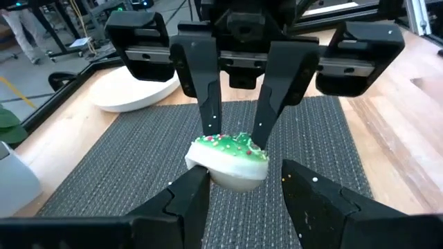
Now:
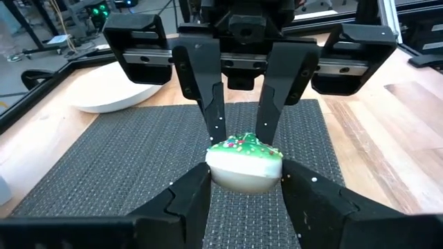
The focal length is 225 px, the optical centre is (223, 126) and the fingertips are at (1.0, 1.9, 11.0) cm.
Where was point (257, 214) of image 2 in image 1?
[277, 212]
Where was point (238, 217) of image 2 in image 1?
[257, 215]
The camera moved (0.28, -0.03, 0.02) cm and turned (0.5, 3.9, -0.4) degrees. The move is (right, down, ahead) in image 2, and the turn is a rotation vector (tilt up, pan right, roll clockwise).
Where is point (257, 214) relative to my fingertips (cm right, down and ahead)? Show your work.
Match in image 1: (277, 212)
Lens distortion: small
Corrected for the turn = (277, 212) rotated by (-0.5, -3.9, 0.4) degrees = (261, 213)
Shift in x = 261 − 257 = 4 px, too small to triangulate
Depth ≈ 20.6 cm
Right of the camera = (x − centre x) × depth ÷ focal length = (257 − 223) × 20.6 ÷ 225 = 3.1 cm
Down from the camera = (y − centre y) × depth ÷ focal length = (214 − 126) × 20.6 ÷ 225 = 8.1 cm
Offset = (right, down, depth) − fingertips = (3.1, 8.1, 20.6) − (1.0, 1.9, 11.0) = (2.1, 6.2, 9.6) cm
Between the fingers? no
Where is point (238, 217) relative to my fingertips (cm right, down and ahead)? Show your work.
Match in image 1: (257, 215)
Lens distortion: small
Corrected for the turn = (257, 215) rotated by (-0.5, -3.9, 0.4) degrees = (241, 217)
Shift in x = 241 − 238 = 3 px, too small to triangulate
Depth ≈ 20.7 cm
Right of the camera = (x − centre x) × depth ÷ focal length = (238 − 223) × 20.7 ÷ 225 = 1.4 cm
Down from the camera = (y − centre y) × depth ÷ focal length = (217 − 126) × 20.7 ÷ 225 = 8.4 cm
Offset = (right, down, depth) − fingertips = (1.4, 8.4, 20.7) − (1.0, 1.9, 11.0) = (0.4, 6.5, 9.7) cm
Between the fingers? no
